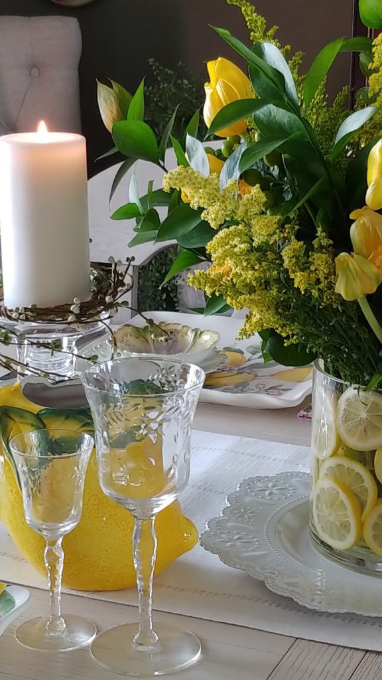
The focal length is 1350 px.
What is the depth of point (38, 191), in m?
1.02
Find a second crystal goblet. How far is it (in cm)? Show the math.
Pixel: (52, 519)
Endpoints: (50, 429), (56, 650)
Size in the image = sqrt((56 - 50)**2 + (650 - 429)**2) = 221 px
Actual size ~ 15.4 cm
Distance = focal length * actual size / size in the image = 1350 * 15.4 / 221 = 94.1 cm
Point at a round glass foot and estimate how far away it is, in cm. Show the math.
Pixel: (146, 657)
Endpoints: (90, 651), (199, 651)
Size in the image = 199 - 90 = 109 px
Actual size ~ 7.5 cm
Distance = focal length * actual size / size in the image = 1350 * 7.5 / 109 = 92.9 cm
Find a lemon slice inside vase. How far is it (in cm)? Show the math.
Pixel: (336, 514)
Endpoints: (324, 477), (347, 549)
Size in the image = sqrt((347 - 324)**2 + (549 - 477)**2) = 76 px
Actual size ~ 5.8 cm
Distance = focal length * actual size / size in the image = 1350 * 5.8 / 76 = 103.0 cm
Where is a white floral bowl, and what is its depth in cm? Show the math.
Pixel: (164, 341)
Endpoints: (93, 348), (216, 342)
Size in the image = sqrt((216 - 93)**2 + (348 - 342)**2) = 123 px
Actual size ~ 13.5 cm
Distance = focal length * actual size / size in the image = 1350 * 13.5 / 123 = 148.2 cm
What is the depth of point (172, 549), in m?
1.03
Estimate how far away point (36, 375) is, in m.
1.02
